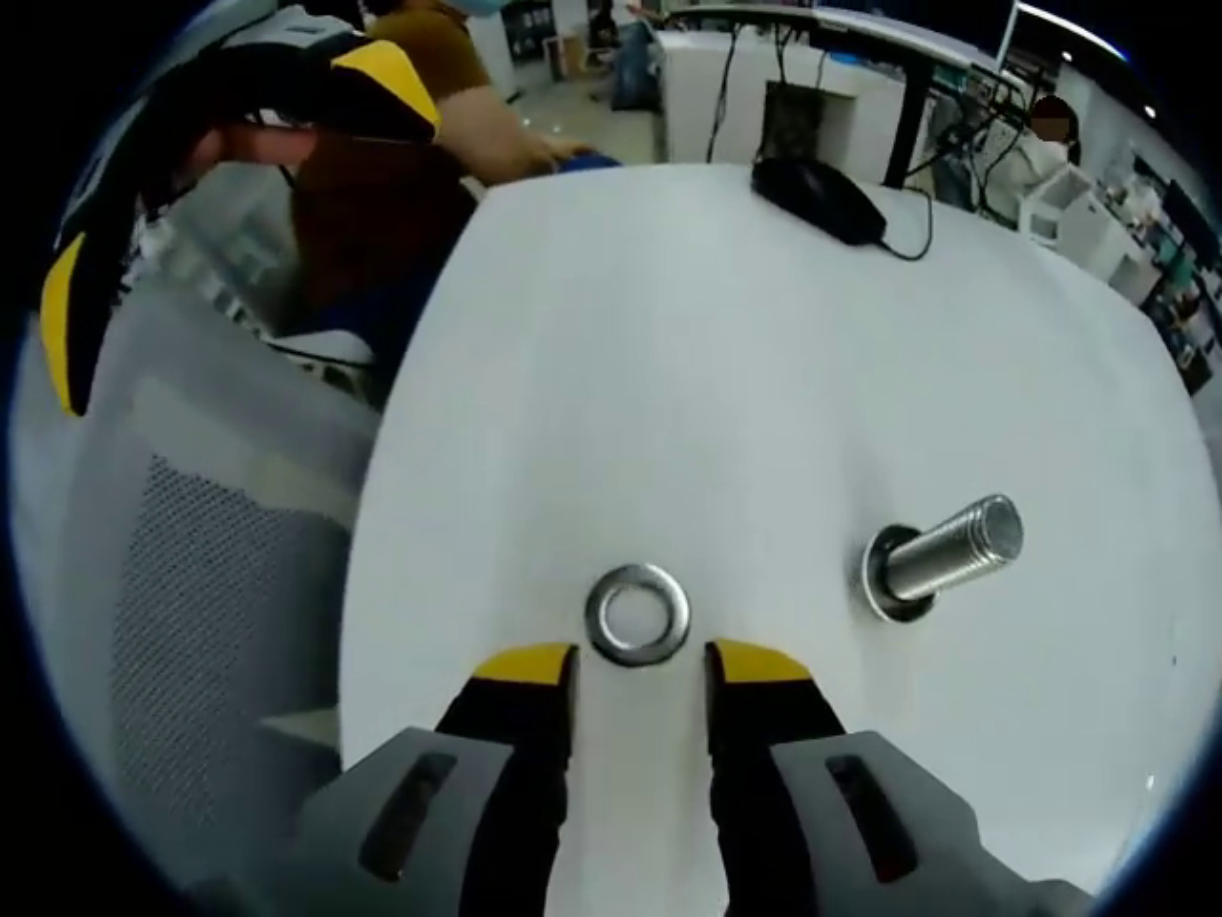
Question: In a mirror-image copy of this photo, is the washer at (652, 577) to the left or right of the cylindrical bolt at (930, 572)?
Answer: Right.

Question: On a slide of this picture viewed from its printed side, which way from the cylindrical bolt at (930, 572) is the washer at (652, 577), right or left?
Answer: Left.

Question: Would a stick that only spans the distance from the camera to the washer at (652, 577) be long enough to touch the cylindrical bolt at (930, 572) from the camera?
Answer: Yes.

